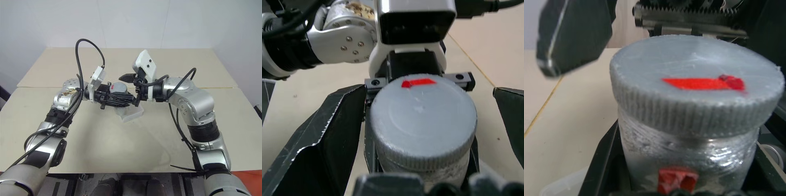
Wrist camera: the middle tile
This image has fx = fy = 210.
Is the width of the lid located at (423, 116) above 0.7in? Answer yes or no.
yes

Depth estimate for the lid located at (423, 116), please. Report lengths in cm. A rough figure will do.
9cm

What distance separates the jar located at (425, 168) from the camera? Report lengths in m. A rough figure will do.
0.08m

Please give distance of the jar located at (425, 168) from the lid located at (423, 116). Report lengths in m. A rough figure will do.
0.02m

